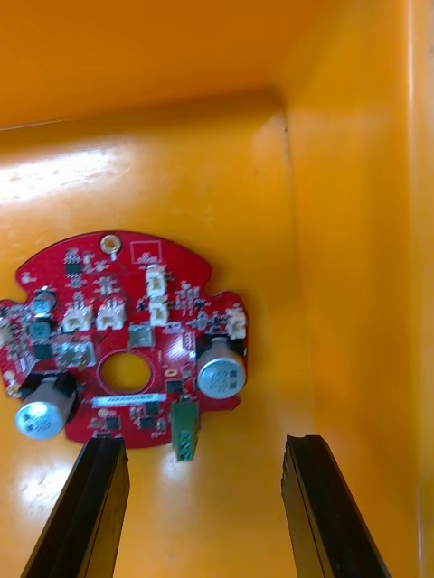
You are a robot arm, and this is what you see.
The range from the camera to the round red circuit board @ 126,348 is 129 millimetres.
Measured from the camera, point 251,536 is 160 millimetres away.
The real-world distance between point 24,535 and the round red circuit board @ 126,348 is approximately 100 millimetres.
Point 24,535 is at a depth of 151 millimetres.
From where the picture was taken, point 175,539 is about 157 millimetres away.
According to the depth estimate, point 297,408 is 148 millimetres from the camera.
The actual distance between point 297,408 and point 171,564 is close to 94 millimetres.
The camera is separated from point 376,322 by 91 millimetres.
